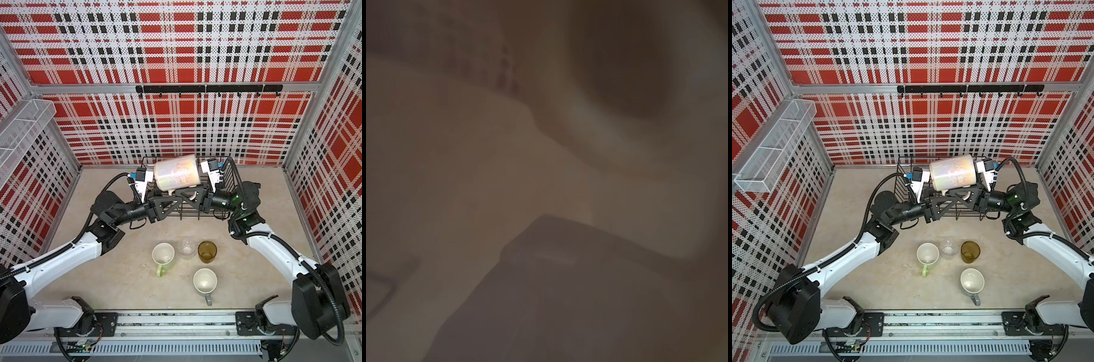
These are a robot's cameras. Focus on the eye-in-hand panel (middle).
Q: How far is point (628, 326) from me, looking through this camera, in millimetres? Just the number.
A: 68
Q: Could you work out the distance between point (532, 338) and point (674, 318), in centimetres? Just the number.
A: 6.7
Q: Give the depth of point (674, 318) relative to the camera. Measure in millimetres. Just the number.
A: 87
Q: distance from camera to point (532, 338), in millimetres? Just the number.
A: 73
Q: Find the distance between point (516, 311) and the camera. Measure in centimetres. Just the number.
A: 7.9
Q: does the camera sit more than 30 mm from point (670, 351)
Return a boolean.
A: True
